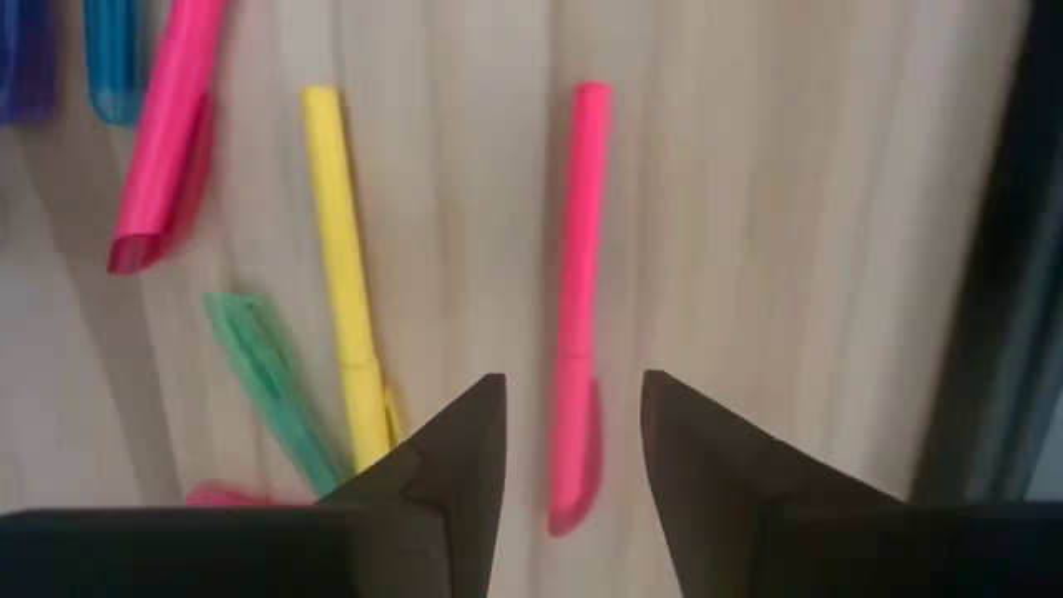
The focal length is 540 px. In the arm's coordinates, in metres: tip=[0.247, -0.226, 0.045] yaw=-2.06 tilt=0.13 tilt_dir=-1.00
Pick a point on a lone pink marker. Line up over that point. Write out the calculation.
Lone pink marker: pixel (577, 316)
Going straight down, the gripper lands at: (549, 316)
Gap right in the picture ≈ 0.008 m
Gap up in the picture ≈ 0.002 m
Picture right, in the arm's axes = (cos(yaw), sin(yaw)) = (cos(-2.06), sin(-2.06)) = (-0.470, -0.883)
Picture up, in the arm's axes = (-sin(yaw), cos(yaw)) = (0.883, -0.470)
Move = gap right × picture right + gap up × picture up = 0.008 × (-0.470, -0.883) + 0.002 × (0.883, -0.470) = (-0.002, -0.008) m
New position = tip + move = (0.247, -0.226) + (-0.002, -0.008) = (0.245, -0.234) m
Length of the move = √((-0.002)² + (-0.008)²) = 0.008 m
Lined up before moving (within 0.02 m)? 0.008 < 0.02, so yes
